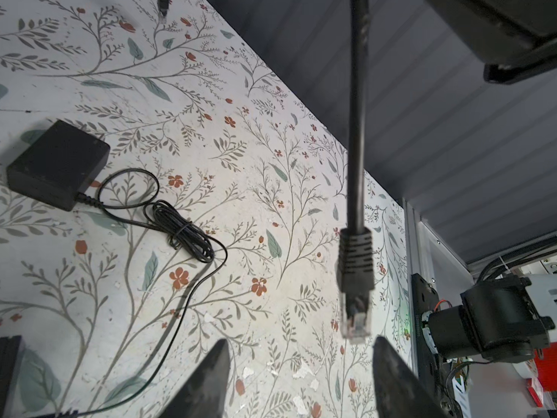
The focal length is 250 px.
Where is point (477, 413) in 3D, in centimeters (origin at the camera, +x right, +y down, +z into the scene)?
(31.0, 29.6, 37.1)

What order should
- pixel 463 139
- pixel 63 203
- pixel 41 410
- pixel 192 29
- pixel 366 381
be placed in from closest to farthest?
pixel 41 410 < pixel 63 203 < pixel 366 381 < pixel 192 29 < pixel 463 139

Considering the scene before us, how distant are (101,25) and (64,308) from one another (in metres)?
0.283

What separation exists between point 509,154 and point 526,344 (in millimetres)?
360

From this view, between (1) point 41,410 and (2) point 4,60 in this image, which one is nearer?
(1) point 41,410

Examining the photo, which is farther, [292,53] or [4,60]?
[292,53]

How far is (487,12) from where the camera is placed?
8.1cm

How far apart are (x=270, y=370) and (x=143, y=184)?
0.190m

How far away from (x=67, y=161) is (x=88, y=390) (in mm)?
136

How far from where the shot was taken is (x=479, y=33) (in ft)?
0.292

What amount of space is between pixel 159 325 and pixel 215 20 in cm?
46.7

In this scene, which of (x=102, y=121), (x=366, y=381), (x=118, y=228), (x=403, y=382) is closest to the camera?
(x=403, y=382)

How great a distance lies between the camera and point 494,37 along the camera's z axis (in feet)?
0.287

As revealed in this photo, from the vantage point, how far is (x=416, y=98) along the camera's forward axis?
0.473m

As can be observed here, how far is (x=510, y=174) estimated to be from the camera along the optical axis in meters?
0.491

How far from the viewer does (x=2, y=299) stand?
0.525ft

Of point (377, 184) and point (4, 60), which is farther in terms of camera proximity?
point (377, 184)

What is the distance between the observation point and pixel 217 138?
12.67 inches

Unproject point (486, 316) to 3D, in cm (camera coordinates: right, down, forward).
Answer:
(26.9, 12.9, 30.7)

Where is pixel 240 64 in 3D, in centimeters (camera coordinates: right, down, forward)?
(-6.1, -22.9, 43.7)

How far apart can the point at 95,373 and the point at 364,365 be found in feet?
0.838

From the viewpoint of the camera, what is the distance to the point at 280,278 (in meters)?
0.278

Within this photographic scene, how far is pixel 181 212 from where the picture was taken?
0.811 feet
